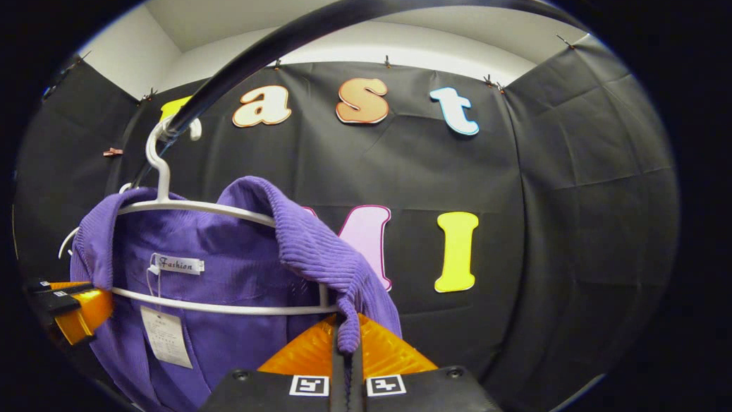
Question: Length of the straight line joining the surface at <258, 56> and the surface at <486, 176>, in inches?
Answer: 34.5 in

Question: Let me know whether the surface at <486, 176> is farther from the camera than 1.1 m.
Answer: No

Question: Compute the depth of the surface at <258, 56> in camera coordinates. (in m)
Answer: 0.082 m

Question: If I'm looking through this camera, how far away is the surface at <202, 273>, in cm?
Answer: 14.3 cm

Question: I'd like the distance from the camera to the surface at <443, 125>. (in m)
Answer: 0.792 m

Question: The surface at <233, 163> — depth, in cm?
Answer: 64.5 cm

